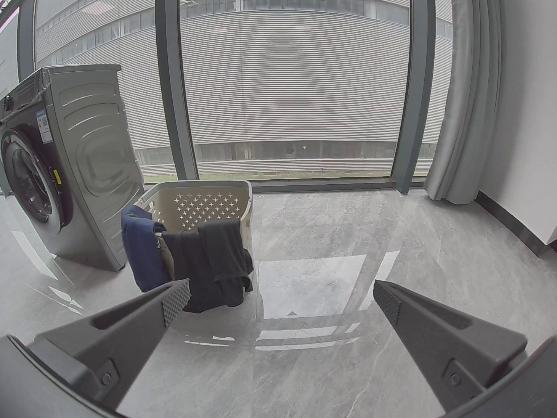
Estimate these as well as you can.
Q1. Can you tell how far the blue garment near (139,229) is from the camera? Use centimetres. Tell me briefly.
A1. The blue garment near (139,229) sits 45.1 cm from the camera.

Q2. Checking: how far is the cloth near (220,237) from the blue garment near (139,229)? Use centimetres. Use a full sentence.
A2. Taking depth into account, the cloth near (220,237) and the blue garment near (139,229) are 22.5 cm apart.

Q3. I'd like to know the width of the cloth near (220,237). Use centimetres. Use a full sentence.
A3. From the image, the width of the cloth near (220,237) is estimated at 9.2 cm.

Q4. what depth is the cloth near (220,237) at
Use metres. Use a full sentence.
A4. The camera is separated from the cloth near (220,237) by 0.455 m.

